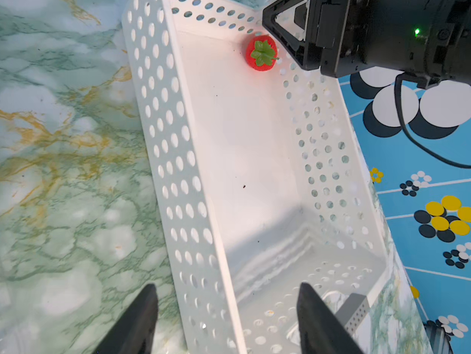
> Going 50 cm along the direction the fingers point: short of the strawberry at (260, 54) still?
No
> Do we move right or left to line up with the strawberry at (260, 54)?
Right
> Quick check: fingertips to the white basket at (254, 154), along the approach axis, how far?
19.9 cm
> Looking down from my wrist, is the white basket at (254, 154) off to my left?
No
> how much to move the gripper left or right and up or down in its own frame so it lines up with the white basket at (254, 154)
3.7 cm right, 4.5 cm down
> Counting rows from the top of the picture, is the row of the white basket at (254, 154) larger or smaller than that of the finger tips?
Smaller
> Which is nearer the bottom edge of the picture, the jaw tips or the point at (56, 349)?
The point at (56, 349)
